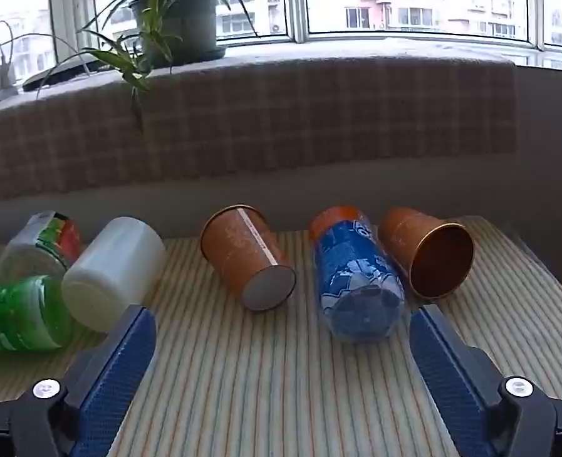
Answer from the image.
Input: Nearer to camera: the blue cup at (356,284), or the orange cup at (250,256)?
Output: the blue cup
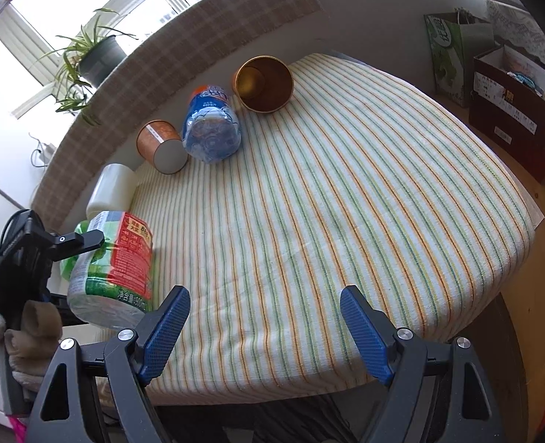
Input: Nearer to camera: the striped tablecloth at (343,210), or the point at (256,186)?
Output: the striped tablecloth at (343,210)
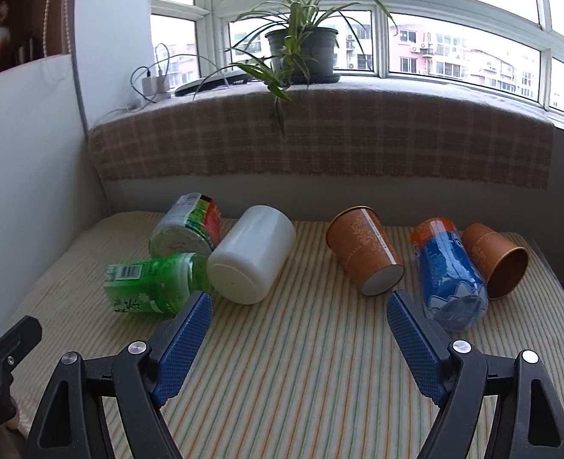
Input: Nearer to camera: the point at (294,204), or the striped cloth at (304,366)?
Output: the striped cloth at (304,366)
